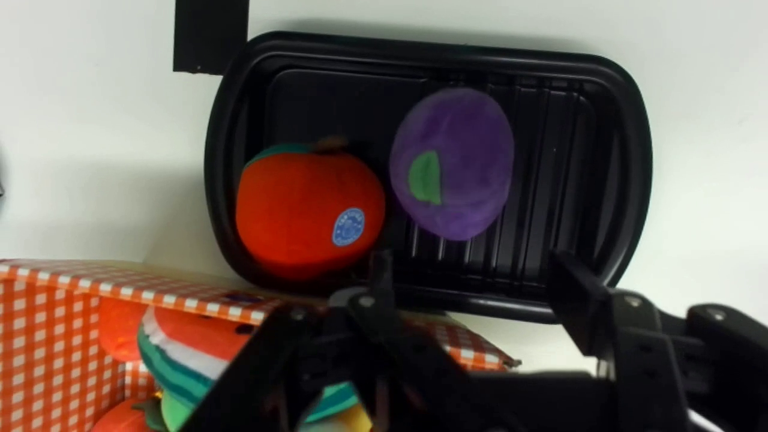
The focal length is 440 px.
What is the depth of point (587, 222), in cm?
26.6
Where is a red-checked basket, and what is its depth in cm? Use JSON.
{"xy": [42, 335], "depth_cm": 24.3}
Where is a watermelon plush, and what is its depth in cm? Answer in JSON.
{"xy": [192, 342], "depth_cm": 21.4}
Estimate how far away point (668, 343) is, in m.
0.097
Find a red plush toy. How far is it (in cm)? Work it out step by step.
Pixel: (309, 212)
Edges: (235, 223), (385, 199)
Size in the image = sqrt((385 - 235)^2 + (223 - 199)^2) = 152 px
Physical size ≈ 8.4 cm
Distance = focal length * physical size / size in the image = 440 * 8.4 / 152 = 24.3 cm
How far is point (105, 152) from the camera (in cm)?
30.6
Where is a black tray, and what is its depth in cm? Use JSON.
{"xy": [636, 149], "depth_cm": 24.1}
